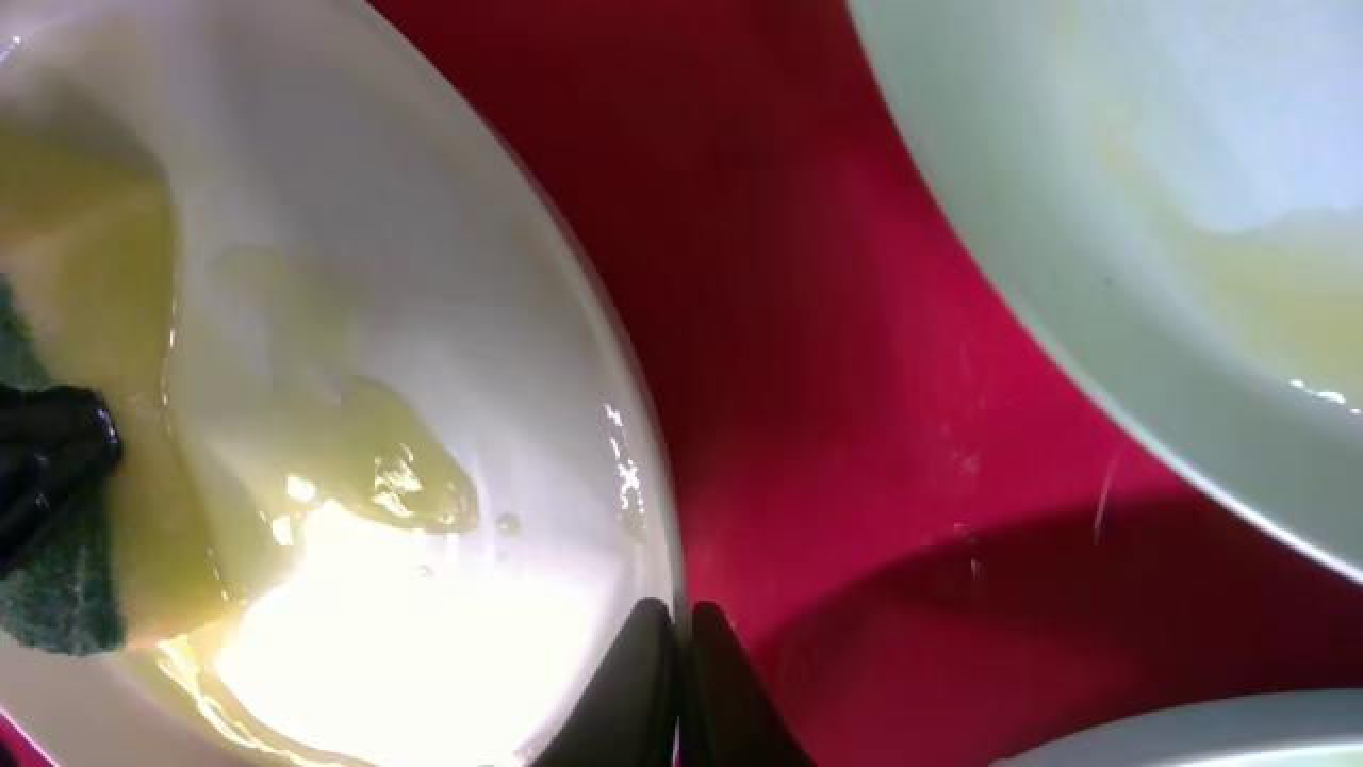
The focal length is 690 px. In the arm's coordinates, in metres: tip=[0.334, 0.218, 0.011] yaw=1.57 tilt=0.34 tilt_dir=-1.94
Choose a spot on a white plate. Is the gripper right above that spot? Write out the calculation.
White plate: pixel (329, 158)
Where the gripper would land: (704, 576)
Gap right in the picture ≈ -0.059 m
Gap up in the picture ≈ 0.062 m
Picture right, in the arm's axes = (cos(yaw), sin(yaw)) = (cos(1.57), sin(1.57)) = (0.001, 1.000)
Picture up, in the arm's axes = (-sin(yaw), cos(yaw)) = (-1.000, 0.001)
Move = gap right × picture right + gap up × picture up = -0.059 × (0.001, 1.000) + 0.062 × (-1.000, 0.001) = (-0.062, -0.059) m
Goal = tip + move = (0.334, 0.218) + (-0.062, -0.059) = (0.272, 0.159) m
Distance to move = √((-0.062)² + (-0.059)²) = 0.086 m
Lined up (within 0.02 m)? 0.086 ≥ 0.02, so no
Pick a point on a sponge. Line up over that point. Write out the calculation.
Sponge: pixel (116, 586)
Where the gripper would land: (704, 576)
Gap right in the picture ≈ -0.124 m
Gap up in the picture ≈ -0.022 m
Picture right, in the arm's axes = (cos(yaw), sin(yaw)) = (cos(1.57), sin(1.57)) = (0.001, 1.000)
Picture up, in the arm's axes = (-sin(yaw), cos(yaw)) = (-1.000, 0.001)
Move = gap right × picture right + gap up × picture up = -0.124 × (0.001, 1.000) + (-0.022) × (-1.000, 0.001) = (0.022, -0.124) m
Goal = tip + move = (0.334, 0.218) + (0.022, -0.124) = (0.356, 0.094) m
Distance to move = √(0.022² + (-0.124)²) = 0.126 m
Lined up before moving (within 0.02 m)? 0.126 ≥ 0.02, so no
